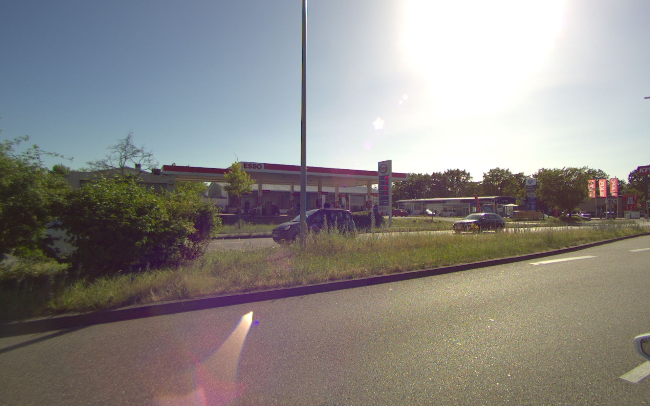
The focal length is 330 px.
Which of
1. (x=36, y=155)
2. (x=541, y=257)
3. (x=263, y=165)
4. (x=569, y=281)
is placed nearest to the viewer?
(x=36, y=155)

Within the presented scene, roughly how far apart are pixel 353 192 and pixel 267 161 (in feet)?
121

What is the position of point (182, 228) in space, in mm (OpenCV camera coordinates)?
(-2669, 407, 6143)

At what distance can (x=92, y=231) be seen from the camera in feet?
16.8

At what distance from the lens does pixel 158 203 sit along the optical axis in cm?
628

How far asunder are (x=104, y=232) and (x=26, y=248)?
2.01 metres

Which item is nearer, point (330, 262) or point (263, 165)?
point (330, 262)

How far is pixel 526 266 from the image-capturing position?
26.2ft

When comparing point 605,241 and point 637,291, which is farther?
point 605,241

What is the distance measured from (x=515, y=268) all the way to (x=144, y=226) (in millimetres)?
7767

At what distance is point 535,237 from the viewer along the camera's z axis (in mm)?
12089

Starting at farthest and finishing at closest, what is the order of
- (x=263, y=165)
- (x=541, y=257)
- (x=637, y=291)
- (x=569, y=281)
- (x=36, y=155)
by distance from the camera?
(x=263, y=165), (x=541, y=257), (x=569, y=281), (x=637, y=291), (x=36, y=155)

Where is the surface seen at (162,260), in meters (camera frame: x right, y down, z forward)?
(-3.14, 1.01, 6.34)

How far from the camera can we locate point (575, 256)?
31.7 feet

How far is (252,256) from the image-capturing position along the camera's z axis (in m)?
7.43

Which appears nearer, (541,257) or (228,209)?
(541,257)

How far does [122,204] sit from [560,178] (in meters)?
61.6

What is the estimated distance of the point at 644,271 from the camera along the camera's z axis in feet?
25.0

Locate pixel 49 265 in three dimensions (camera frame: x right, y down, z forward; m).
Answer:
(-5.21, 1.09, 6.24)

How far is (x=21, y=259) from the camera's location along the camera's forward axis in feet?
20.6

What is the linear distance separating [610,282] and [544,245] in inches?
192

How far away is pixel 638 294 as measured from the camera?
18.7 ft

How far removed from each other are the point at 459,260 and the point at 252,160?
2981 cm
